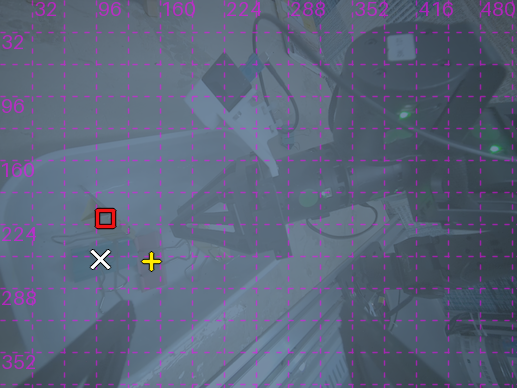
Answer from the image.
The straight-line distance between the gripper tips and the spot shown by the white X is 15.5cm.
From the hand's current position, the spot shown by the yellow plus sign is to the left.
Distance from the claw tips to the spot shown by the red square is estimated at 13.6cm.
